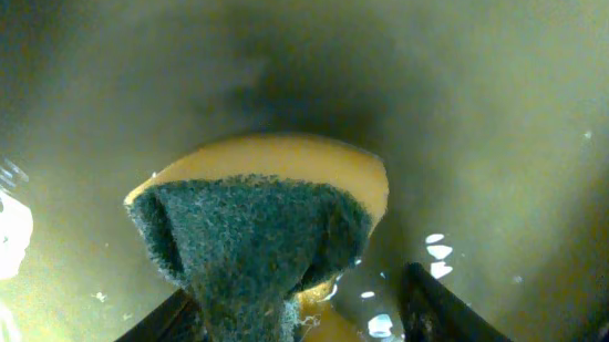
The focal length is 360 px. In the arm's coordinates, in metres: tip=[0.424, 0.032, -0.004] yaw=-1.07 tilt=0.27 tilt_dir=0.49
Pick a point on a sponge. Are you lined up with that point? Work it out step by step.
Sponge: at (257, 216)
Where the gripper would land: (310, 284)
Offset right in the picture: about -0.009 m
Offset up in the picture: about 0.028 m
Picture right, in the arm's axes = (cos(yaw), sin(yaw)) = (cos(-1.07), sin(-1.07)) = (0.480, -0.877)
Picture up, in the arm's axes = (-sin(yaw), cos(yaw)) = (0.877, 0.480)
Move = offset right * picture right + offset up * picture up = -0.009 * (0.480, -0.877) + 0.028 * (0.877, 0.480) = (0.020, 0.021) m
New position = tip + move = (0.424, 0.032) + (0.020, 0.021) = (0.444, 0.053) m
Length of the move = sqrt(0.020^2 + 0.021^2) = 0.029 m
Lined up (within 0.02 m)? 0.029 >= 0.02, so no
